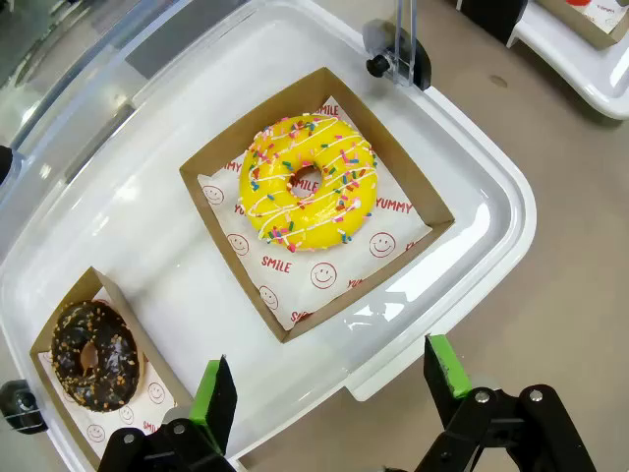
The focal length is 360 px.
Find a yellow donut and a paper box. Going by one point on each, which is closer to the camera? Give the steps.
Yellow donut: at (321, 220), depth ≈ 21.2 cm
Paper box: at (309, 92), depth ≈ 24.1 cm
Comparison: 21.2 < 24.1
Closer to the camera: yellow donut
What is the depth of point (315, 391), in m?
0.217
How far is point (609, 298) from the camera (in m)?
0.207
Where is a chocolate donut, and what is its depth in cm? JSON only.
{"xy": [101, 383], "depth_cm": 22.3}
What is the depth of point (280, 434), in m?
0.233
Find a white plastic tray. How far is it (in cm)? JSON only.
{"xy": [125, 220], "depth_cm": 27.1}
